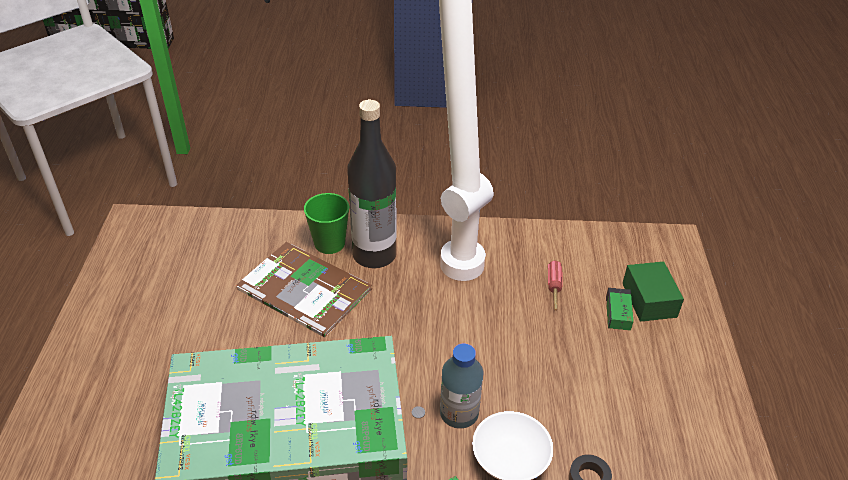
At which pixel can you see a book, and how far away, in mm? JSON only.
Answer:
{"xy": [304, 288], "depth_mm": 1294}

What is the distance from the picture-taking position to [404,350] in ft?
3.990

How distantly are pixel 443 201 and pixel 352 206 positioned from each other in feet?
0.486

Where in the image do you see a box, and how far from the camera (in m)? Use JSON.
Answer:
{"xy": [653, 291], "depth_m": 1.254}

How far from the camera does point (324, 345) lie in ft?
3.757

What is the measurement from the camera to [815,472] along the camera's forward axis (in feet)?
6.586

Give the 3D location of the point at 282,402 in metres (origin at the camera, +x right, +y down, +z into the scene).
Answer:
(-0.191, 0.219, 1.072)

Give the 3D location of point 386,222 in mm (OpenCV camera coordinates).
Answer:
(-61, -28, 1283)

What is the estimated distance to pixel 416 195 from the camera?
109.19 inches

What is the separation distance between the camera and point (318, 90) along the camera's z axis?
3249 mm

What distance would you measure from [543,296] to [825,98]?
2.541 metres

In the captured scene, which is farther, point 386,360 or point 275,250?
point 275,250

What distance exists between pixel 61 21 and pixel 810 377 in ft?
10.367

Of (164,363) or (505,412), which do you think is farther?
(164,363)

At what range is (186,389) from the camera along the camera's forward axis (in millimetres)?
1085

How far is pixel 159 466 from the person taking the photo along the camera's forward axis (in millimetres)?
999

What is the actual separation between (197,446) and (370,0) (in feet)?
10.341

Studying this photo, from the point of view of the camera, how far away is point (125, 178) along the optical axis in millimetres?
2813
